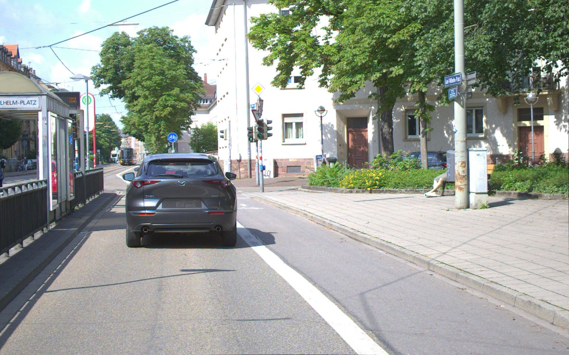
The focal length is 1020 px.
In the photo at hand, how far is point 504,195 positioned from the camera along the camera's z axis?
1032 inches

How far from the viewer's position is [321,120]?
179 feet

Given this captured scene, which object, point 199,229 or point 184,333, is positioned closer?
point 184,333

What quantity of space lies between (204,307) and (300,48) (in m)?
41.0

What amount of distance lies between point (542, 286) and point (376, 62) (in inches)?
1002

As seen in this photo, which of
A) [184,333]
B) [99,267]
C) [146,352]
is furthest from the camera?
[99,267]

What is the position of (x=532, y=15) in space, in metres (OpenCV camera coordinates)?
(5.78, -3.66, 23.53)

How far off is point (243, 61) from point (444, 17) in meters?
25.9

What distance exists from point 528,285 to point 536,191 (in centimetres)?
1456

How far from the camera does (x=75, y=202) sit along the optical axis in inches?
908

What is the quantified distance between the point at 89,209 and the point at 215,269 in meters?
13.5

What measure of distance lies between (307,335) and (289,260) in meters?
6.02

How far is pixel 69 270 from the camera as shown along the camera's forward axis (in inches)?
523

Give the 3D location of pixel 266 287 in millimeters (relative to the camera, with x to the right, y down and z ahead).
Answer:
(-187, 1300, 11653)

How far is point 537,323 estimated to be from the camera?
9.25 metres

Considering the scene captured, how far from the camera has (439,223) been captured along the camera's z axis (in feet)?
64.6

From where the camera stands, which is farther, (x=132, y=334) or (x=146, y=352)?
(x=132, y=334)

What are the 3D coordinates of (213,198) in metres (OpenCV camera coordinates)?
(-1.06, 0.38, 15.47)

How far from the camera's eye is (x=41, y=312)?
972 cm

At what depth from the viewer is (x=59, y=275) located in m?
12.7

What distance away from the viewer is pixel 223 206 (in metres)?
15.6

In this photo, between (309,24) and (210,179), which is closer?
(210,179)

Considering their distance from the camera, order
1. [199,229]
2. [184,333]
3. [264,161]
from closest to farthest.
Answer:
[184,333] < [199,229] < [264,161]
